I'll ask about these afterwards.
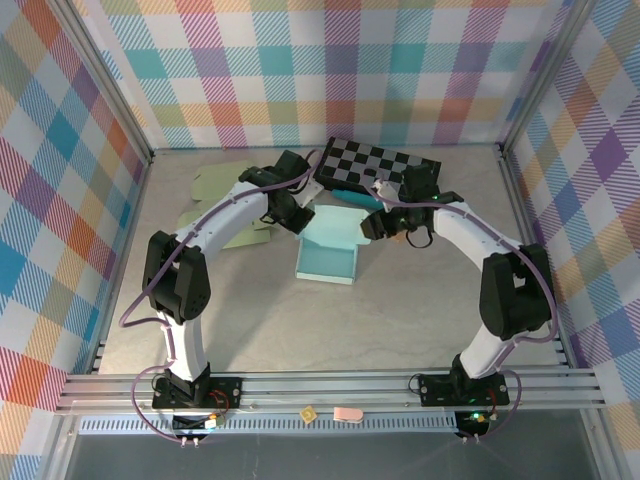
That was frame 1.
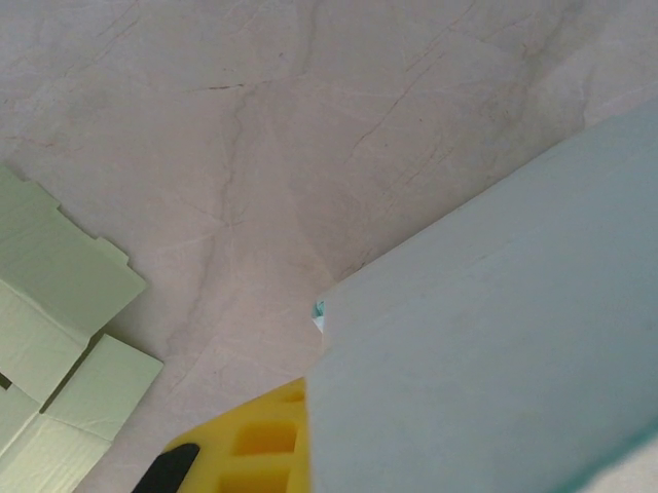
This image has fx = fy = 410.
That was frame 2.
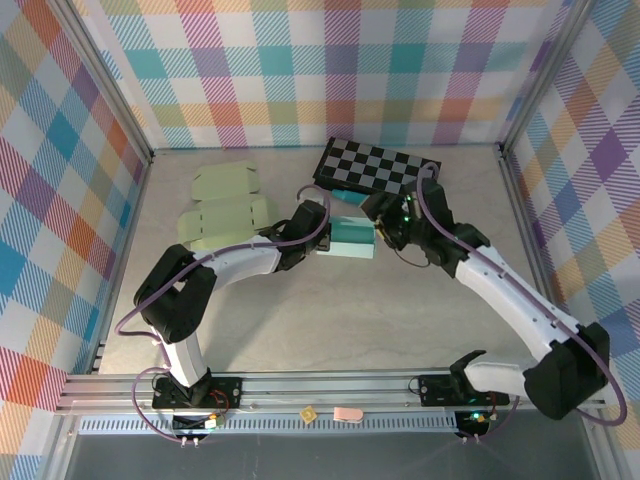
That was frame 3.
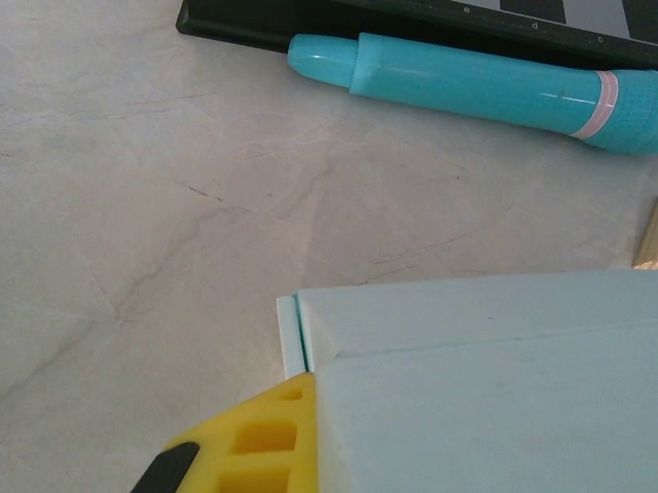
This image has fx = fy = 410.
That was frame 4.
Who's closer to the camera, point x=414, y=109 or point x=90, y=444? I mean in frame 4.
point x=90, y=444
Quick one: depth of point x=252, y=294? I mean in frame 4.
about 7.3 inches
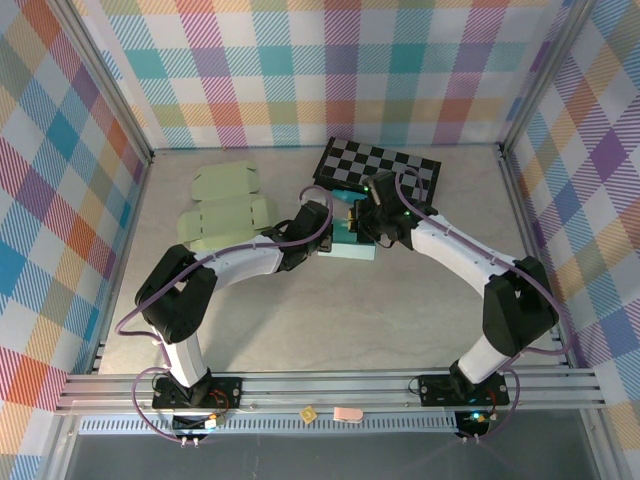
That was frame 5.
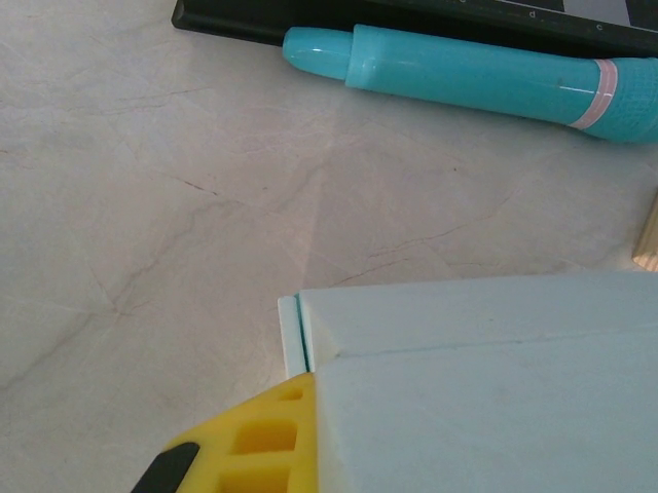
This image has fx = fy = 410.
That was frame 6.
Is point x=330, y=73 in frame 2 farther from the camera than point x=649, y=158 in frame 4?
no
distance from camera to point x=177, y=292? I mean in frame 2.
about 8.3 inches
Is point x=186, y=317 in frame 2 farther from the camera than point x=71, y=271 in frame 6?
yes
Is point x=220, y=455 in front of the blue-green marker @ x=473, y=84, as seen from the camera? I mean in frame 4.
yes
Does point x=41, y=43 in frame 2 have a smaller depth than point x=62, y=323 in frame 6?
no
